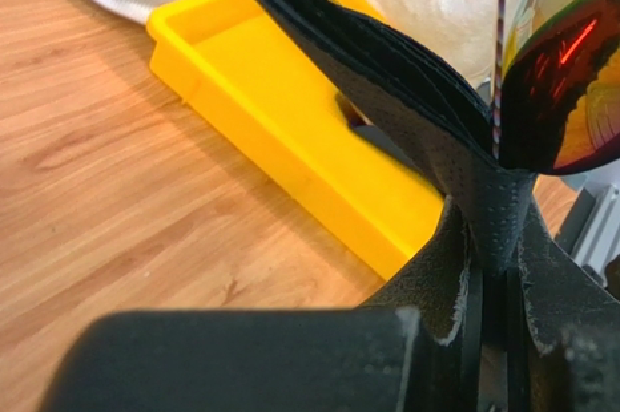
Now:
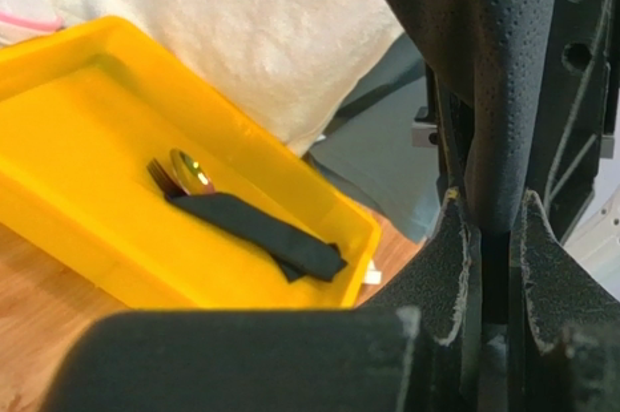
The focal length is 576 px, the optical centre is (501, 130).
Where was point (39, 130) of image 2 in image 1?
[251, 58]
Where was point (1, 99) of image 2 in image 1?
[225, 28]
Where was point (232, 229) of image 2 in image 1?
[404, 159]
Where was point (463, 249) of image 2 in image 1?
on the gripper
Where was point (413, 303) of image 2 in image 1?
on the gripper
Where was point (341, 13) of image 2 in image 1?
out of view
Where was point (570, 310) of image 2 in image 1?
on the gripper
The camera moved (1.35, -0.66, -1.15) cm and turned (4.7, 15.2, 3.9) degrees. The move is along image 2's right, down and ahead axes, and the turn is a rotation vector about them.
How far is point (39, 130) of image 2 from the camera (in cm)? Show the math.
Match in image 1: (251, 58)
Lens distortion: too large to triangulate
Depth by eye ≈ 51.0 cm
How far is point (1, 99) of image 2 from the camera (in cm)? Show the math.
Match in image 1: (225, 28)
Lens distortion: too large to triangulate
Depth by eye ≈ 49.9 cm
